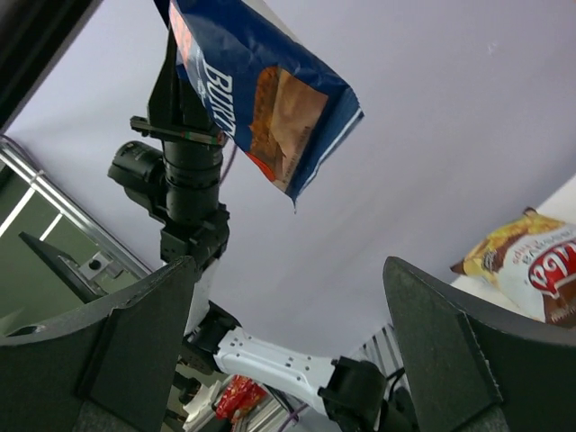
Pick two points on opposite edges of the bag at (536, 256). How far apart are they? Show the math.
Physical size ≈ 12.9 cm
Edge pixels: (511, 300), (557, 220)
Size in the image = √((557 - 511)² + (300 - 220)²) = 92 px
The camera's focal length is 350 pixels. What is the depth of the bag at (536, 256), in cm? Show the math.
Distance from the camera = focal length · physical size / size in the image = 350 · 12.9 / 92 = 49.1 cm
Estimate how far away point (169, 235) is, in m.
0.40
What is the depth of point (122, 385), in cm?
8.8
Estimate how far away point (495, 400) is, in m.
0.07
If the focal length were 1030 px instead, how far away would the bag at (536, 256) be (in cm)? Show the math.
Distance from the camera = focal length · physical size / size in the image = 1030 · 12.9 / 92 = 144.4 cm
